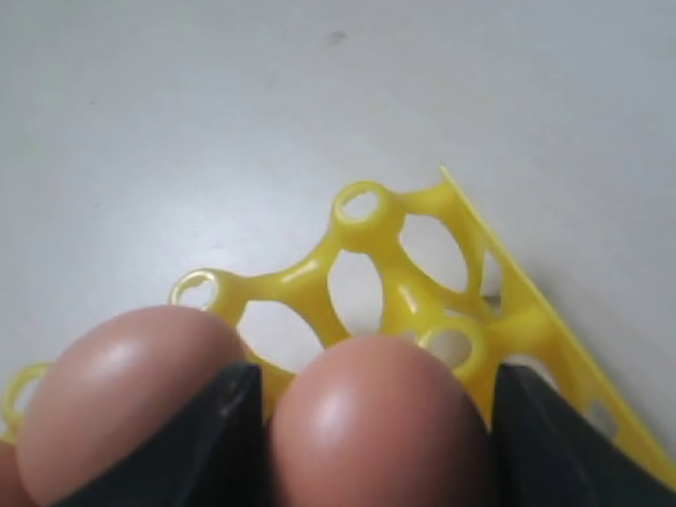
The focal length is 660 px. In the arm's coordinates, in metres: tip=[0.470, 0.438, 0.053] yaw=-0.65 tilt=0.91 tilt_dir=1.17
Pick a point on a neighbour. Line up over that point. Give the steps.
Neighbour: pixel (124, 399)
Spot straight below the gripper: (381, 411)
Gap right in the image ≈ -0.051 m
Gap up in the image ≈ 0.005 m
Image right, in the arm's axes = (cos(yaw), sin(yaw)) = (cos(-0.65), sin(-0.65)) = (0.796, -0.605)
Image up, in the arm's axes = (-sin(yaw), cos(yaw)) = (0.605, 0.796)
Move = gap right × image right + gap up × image up = -0.051 × (0.796, -0.605) + 0.005 × (0.605, 0.796) = (-0.038, 0.035) m
Goal = tip + move = (0.470, 0.438) + (-0.038, 0.035) = (0.432, 0.473) m
Distance to move = √((-0.038)² + 0.035²) = 0.052 m
Lined up to begin with (within 0.02 m)? 0.052 ≥ 0.02, so no
